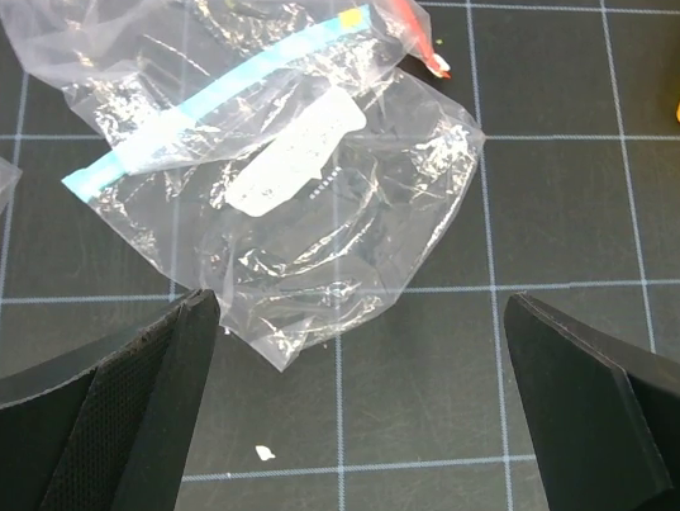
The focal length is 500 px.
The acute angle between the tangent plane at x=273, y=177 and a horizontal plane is 3 deg.
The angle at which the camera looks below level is 79 deg.
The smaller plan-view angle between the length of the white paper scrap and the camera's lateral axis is 44 deg.
